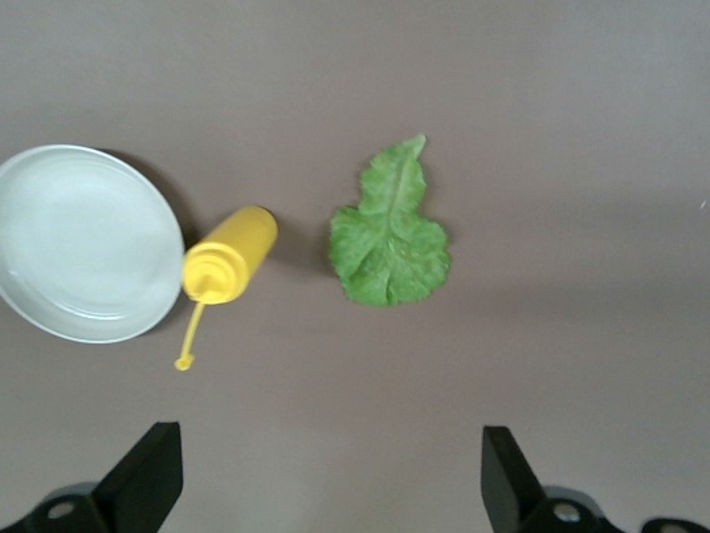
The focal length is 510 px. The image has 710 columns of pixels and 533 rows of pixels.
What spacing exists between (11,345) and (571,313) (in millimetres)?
598

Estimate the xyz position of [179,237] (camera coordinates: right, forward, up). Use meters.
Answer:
(-0.167, 0.492, 0.027)

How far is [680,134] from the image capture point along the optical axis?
0.460 m

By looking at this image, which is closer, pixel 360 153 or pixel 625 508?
pixel 360 153

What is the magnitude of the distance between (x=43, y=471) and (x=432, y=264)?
51.9 centimetres

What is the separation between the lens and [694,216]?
19.05 inches

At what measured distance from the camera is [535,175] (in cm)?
47.8

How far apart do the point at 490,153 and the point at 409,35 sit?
129mm

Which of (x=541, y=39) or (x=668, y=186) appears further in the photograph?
(x=668, y=186)

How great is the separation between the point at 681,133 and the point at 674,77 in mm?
51

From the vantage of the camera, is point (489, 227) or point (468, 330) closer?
point (489, 227)

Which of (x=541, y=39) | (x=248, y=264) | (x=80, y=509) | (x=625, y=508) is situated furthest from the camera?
(x=625, y=508)

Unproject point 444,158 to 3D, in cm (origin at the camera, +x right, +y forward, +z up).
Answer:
(8.4, 47.7, 10.2)

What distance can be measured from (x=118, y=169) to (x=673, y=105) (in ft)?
1.694

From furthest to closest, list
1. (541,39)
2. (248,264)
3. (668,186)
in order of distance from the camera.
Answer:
(668,186)
(541,39)
(248,264)

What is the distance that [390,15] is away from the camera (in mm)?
438

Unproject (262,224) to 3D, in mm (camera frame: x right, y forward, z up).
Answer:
(-83, 464, 38)

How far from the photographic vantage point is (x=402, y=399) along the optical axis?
56.4cm

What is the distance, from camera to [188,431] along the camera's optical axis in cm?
59.0

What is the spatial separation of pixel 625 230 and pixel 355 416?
34.3 cm

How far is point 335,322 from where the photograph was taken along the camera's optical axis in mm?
538

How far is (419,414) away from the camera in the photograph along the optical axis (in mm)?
569

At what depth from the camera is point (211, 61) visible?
458 mm
